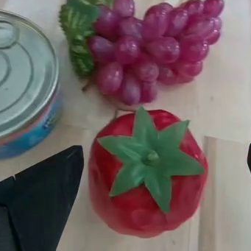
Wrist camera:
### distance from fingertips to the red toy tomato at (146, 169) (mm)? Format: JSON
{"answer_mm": 13}

